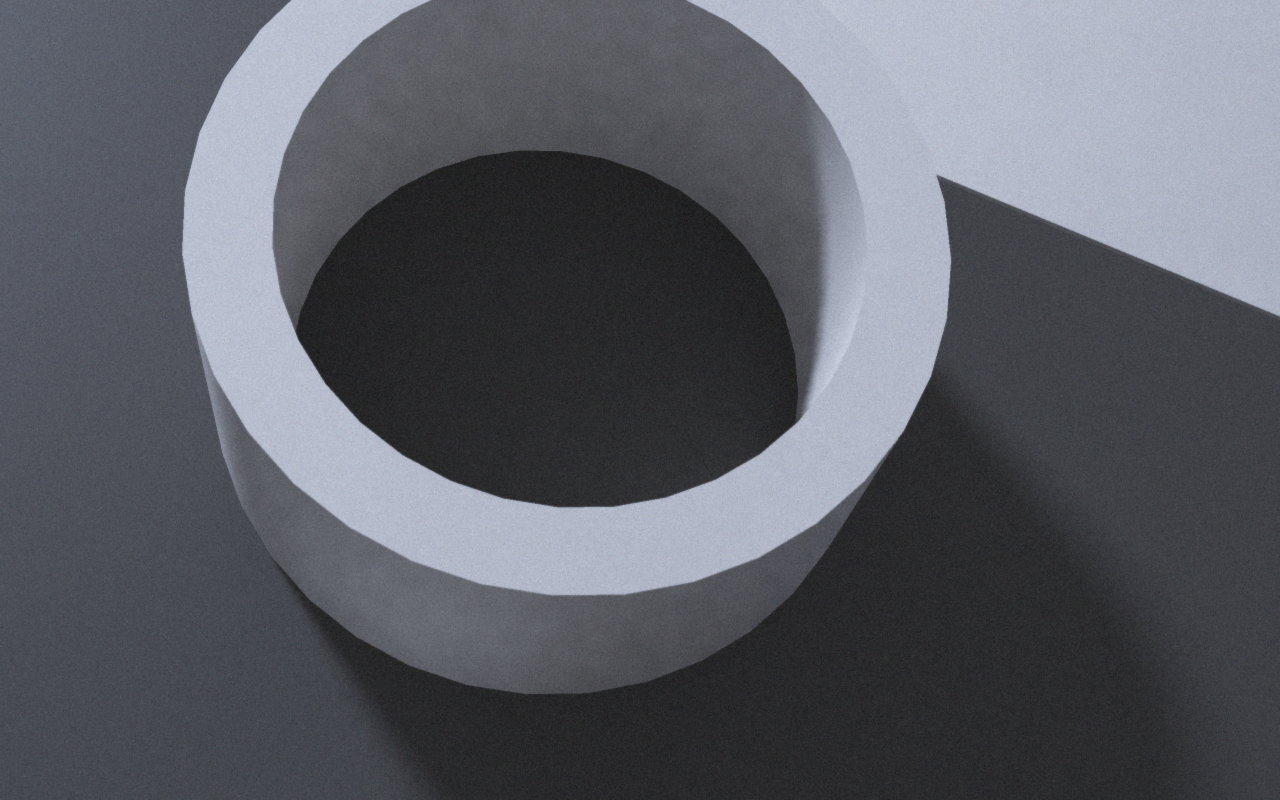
**Does the surface at (405,104) fall at a range of less than 0.5 metres from the camera? (Y/N)**
Y

**how far apart the surface at (424,154) and the surface at (502,484)
In meters, please. No need to be exact.**
0.05

**What depth does the camera see the surface at (424,154) at? In meters, please. No need to be exact.**
0.30

**Between the surface at (403,331) and the surface at (1144,210), what's the distance? In meters, please. No need to be exact.**
0.89

